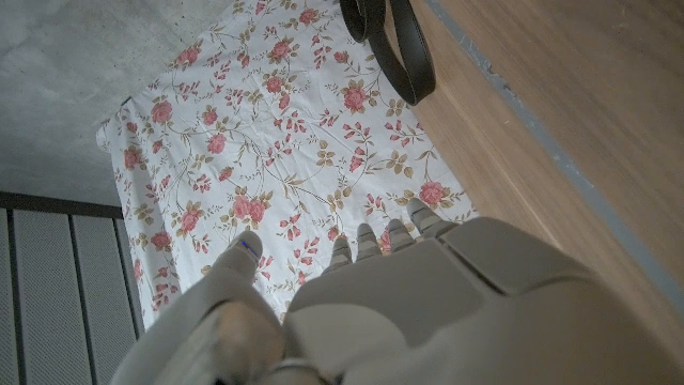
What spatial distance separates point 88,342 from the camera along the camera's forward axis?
1.08 metres

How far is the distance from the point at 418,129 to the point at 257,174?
42.2 cm

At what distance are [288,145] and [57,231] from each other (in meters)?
1.39

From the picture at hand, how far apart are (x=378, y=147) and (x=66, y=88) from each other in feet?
3.74

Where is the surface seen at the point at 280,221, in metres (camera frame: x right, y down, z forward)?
(-0.140, 0.054, 0.592)

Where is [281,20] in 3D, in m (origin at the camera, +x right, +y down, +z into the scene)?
(-0.169, -0.500, 0.729)

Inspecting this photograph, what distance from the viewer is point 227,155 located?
682 millimetres

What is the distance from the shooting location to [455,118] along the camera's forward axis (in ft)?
1.24

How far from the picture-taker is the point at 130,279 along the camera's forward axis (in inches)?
54.08

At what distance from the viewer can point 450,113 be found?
38.5cm

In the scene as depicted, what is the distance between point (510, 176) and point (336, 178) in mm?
350

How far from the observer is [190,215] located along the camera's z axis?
0.67 metres

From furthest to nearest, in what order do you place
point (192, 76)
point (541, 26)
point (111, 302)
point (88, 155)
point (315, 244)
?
point (111, 302) > point (88, 155) > point (192, 76) > point (315, 244) > point (541, 26)

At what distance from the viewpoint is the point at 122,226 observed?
4.837 feet

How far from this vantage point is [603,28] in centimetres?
14.8

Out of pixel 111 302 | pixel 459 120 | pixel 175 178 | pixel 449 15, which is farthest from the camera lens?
pixel 111 302

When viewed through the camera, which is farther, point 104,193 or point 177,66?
point 104,193

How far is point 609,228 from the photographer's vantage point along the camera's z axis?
0.21 meters

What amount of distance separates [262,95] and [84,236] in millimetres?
1353

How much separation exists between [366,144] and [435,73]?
23.2 centimetres

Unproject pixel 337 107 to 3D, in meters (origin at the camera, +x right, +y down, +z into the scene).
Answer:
(0.001, -0.216, 0.616)

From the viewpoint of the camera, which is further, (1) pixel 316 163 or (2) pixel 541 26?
(1) pixel 316 163

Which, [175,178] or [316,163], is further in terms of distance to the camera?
[175,178]
